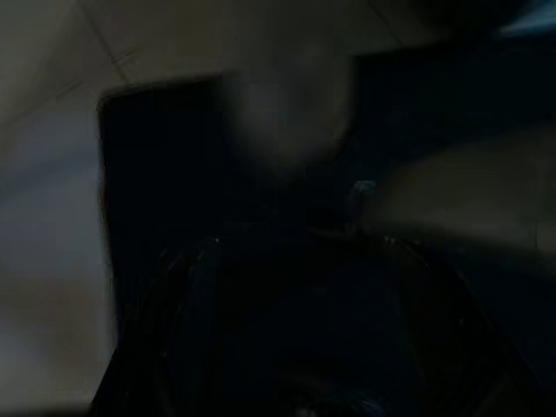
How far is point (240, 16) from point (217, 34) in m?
0.08

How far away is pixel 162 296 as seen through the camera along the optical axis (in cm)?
7.8

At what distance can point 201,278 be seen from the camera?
89mm

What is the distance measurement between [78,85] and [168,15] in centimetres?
27.8

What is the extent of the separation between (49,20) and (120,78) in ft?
0.83

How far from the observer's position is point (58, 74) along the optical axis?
2.657ft

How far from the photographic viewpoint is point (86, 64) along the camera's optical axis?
0.81 metres

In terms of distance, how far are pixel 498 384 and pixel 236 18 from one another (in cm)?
93.8

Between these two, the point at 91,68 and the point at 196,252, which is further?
the point at 91,68

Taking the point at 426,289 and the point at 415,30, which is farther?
the point at 415,30

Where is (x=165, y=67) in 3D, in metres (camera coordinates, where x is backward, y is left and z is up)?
(-0.806, 0.271, 0.338)

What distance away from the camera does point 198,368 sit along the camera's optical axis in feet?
0.25

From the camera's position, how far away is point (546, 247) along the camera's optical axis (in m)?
0.16

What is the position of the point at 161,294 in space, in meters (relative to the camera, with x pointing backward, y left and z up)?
(-0.078, 0.027, -0.020)

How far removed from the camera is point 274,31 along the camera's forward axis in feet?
2.74

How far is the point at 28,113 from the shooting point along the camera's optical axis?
2.611 ft

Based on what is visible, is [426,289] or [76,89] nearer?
[426,289]

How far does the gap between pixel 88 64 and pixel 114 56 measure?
6.6 cm

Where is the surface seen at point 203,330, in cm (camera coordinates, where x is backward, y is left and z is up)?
(-8.4, 1.9, -3.0)

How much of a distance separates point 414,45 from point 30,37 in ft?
3.10

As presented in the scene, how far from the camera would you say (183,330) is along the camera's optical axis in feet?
0.25
